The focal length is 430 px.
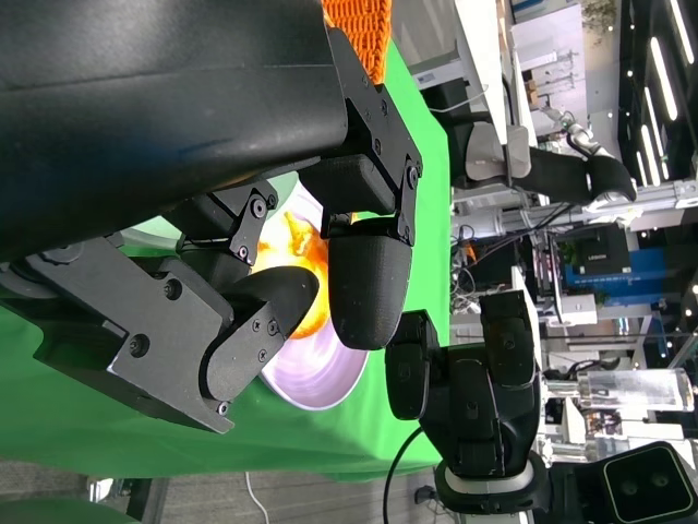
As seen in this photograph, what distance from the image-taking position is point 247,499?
4.162 feet

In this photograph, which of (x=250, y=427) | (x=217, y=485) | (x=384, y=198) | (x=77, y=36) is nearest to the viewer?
(x=77, y=36)

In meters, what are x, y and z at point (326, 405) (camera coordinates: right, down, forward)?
(-0.025, 0.119, 0.357)

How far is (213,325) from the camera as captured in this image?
96 millimetres

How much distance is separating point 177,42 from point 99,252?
0.122ft

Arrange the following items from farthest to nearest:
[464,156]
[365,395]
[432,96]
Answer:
1. [464,156]
2. [432,96]
3. [365,395]

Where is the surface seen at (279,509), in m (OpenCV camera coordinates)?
(-0.254, 0.812, 1.397)

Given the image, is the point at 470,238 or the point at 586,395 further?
the point at 470,238

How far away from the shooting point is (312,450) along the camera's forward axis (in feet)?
1.29

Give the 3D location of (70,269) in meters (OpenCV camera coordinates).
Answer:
(-0.047, 0.001, 0.069)

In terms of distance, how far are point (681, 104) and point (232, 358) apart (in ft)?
19.42

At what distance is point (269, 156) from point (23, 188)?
0.04 metres

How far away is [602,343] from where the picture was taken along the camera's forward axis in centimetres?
473.9

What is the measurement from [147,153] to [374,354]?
0.45 metres

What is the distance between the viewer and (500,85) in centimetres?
141.6

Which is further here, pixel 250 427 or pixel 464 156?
pixel 464 156

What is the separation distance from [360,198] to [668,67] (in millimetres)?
5998

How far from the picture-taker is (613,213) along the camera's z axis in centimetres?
226.9

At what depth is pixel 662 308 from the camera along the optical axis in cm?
452.7

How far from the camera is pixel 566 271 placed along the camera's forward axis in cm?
329.5

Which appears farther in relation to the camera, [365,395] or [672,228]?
[672,228]

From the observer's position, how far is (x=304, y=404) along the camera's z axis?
33.3 centimetres

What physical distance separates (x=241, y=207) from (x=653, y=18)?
6.18m
